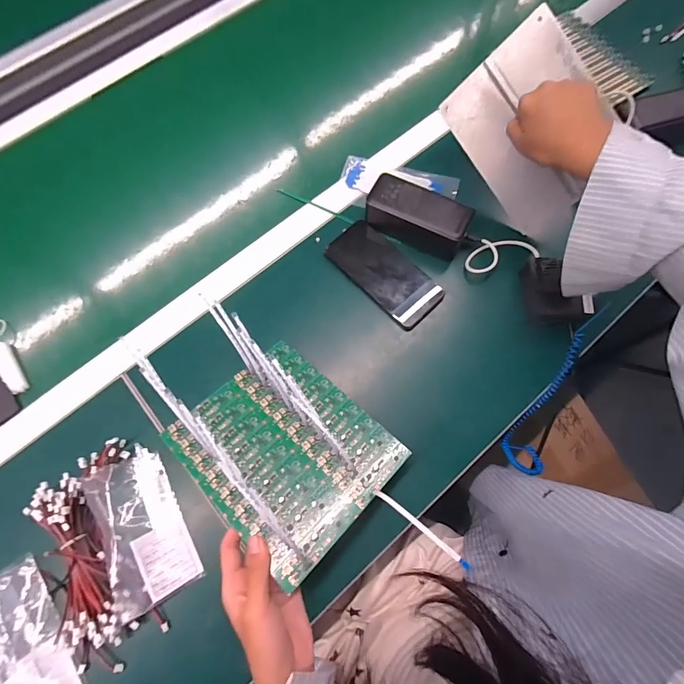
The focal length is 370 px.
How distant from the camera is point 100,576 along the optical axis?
374mm

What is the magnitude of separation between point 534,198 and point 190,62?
77.1cm

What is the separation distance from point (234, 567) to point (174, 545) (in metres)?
0.10

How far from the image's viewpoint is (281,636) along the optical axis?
0.30 metres

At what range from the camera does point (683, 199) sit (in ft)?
0.96

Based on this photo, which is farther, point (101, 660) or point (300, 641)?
point (101, 660)

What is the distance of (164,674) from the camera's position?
1.190ft

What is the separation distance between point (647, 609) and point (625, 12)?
81.1 centimetres

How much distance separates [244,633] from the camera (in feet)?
0.96

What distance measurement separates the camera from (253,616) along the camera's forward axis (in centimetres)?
29.4

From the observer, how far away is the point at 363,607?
470 mm

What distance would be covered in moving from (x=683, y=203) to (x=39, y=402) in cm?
66.9

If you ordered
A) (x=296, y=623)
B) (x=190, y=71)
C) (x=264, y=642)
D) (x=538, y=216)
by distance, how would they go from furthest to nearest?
(x=190, y=71)
(x=538, y=216)
(x=296, y=623)
(x=264, y=642)

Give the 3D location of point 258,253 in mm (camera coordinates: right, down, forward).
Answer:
(-108, -115, 484)

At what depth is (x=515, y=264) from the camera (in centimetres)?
46.9

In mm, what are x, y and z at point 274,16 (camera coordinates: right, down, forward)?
(-145, -702, 807)

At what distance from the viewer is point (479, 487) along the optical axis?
501mm

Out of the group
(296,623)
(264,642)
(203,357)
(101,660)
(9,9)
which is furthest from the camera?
(9,9)

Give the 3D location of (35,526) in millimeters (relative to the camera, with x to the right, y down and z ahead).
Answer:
(-327, 197, 398)

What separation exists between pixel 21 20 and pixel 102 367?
1.35 m

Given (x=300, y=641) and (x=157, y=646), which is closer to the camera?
(x=300, y=641)

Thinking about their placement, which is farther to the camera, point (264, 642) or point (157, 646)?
point (157, 646)

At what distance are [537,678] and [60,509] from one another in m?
0.43
